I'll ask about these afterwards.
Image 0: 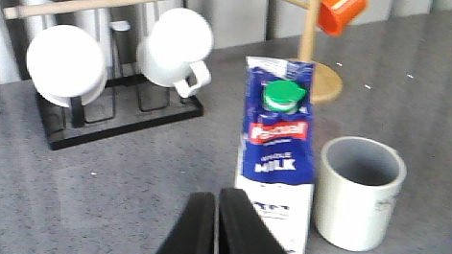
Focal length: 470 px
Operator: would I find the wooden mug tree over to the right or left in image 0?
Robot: right
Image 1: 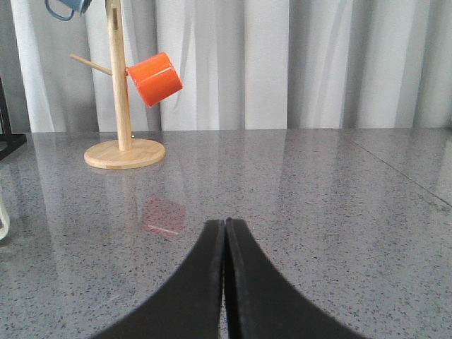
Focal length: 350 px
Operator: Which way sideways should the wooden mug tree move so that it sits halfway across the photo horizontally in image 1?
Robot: right
